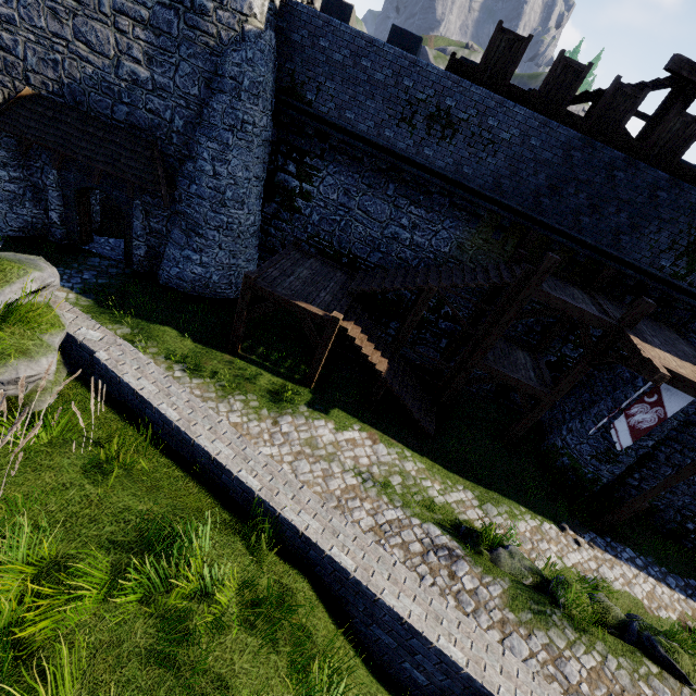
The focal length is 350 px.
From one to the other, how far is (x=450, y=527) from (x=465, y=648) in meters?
6.57

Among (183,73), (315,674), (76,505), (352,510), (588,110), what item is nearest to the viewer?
(315,674)

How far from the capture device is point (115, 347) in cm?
534

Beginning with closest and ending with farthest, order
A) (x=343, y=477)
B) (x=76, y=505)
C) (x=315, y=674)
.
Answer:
(x=315, y=674), (x=76, y=505), (x=343, y=477)

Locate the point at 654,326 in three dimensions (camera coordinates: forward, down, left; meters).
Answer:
(12.15, -0.74, -10.69)

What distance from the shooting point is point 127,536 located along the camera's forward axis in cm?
357

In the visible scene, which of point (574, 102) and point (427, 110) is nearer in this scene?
point (427, 110)

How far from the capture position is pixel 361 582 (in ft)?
13.3

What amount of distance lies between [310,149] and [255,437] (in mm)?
10826

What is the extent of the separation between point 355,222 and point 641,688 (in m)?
15.3

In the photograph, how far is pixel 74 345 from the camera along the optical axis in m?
5.34

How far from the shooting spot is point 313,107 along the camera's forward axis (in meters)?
12.2

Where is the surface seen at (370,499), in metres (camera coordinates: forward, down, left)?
(9.84, 4.29, -0.63)

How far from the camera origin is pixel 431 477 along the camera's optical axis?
1137cm

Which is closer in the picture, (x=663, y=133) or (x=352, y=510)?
(x=352, y=510)

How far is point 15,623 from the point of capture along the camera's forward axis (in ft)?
9.53

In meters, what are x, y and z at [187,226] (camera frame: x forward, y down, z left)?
(13.30, -4.63, 6.13)

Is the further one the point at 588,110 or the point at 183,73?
the point at 588,110

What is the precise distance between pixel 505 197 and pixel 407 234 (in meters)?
3.72

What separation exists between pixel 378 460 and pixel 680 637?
8.12 meters

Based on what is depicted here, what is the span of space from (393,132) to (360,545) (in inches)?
497

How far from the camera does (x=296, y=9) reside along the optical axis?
36.0ft

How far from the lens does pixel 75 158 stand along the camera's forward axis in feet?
38.7
